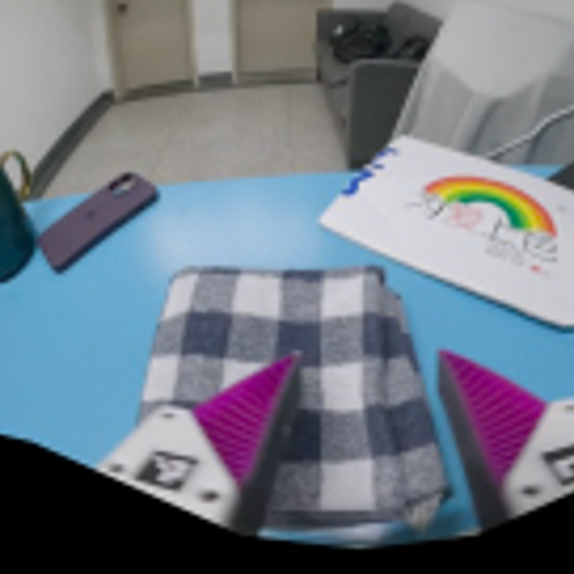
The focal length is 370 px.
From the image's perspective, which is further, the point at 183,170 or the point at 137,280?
the point at 183,170

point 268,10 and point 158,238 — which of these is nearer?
point 158,238

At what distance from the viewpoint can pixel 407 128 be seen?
3.936 feet

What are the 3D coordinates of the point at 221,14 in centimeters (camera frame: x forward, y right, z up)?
(272.0, -74.5, 244.0)

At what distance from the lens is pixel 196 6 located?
264.5cm

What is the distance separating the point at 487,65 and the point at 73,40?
3464mm

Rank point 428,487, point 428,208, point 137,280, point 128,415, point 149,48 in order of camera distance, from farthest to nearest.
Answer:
point 149,48 → point 428,208 → point 137,280 → point 128,415 → point 428,487

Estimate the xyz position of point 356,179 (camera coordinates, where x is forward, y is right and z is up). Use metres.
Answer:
(0.427, 0.083, 0.129)

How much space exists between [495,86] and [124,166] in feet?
7.737

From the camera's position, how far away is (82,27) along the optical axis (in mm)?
2450

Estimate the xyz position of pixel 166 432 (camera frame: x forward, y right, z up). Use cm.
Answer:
(10.2, -3.8, -4.5)

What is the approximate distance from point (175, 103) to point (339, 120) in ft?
6.286

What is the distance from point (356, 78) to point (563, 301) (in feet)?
4.931

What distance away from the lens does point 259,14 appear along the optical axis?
2828 mm

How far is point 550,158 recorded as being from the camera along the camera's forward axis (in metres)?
0.631

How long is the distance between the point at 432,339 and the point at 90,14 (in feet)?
13.314

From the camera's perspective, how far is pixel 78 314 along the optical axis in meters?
0.320

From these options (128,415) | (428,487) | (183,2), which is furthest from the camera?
(183,2)

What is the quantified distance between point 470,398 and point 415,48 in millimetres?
2283

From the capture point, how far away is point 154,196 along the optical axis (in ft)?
1.382

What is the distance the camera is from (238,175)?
210.9 cm

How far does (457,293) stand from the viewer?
0.310 m

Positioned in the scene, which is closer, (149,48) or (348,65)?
(348,65)
